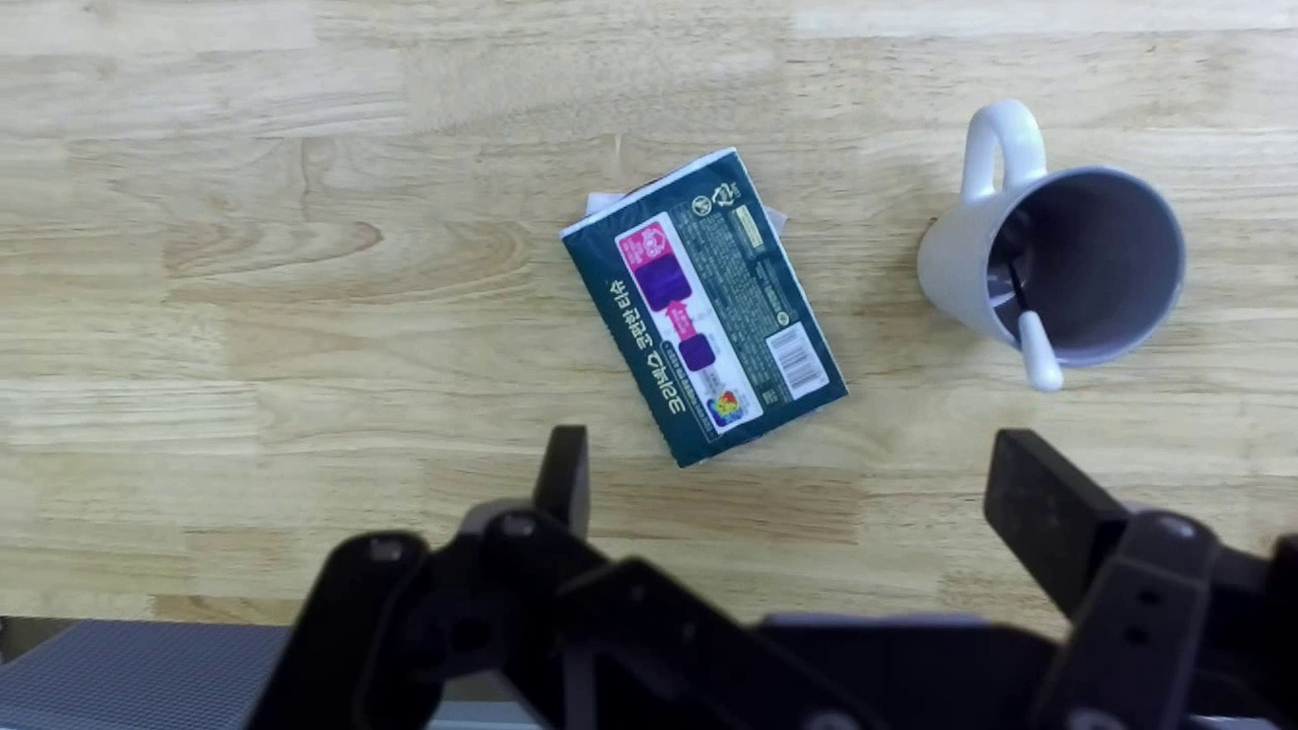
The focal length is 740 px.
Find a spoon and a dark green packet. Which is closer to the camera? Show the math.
Spoon: pixel (1039, 351), depth ≈ 29.9 cm
Dark green packet: pixel (701, 305), depth ≈ 42.6 cm
Comparison: 29.9 < 42.6
Closer to the camera: spoon
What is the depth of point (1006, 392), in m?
0.45
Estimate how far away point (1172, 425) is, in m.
0.45
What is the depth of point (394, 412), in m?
0.48
